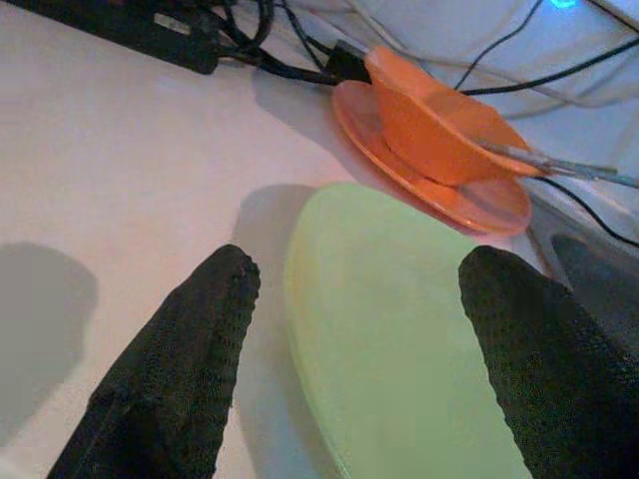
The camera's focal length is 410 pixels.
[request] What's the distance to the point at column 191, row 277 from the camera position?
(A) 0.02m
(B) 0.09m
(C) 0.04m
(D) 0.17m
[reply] B
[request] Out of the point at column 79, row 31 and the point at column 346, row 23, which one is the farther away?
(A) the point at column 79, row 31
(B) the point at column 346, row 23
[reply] B
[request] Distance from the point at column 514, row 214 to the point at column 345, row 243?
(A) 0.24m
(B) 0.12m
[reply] A
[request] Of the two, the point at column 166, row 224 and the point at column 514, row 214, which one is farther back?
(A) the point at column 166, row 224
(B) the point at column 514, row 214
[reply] B
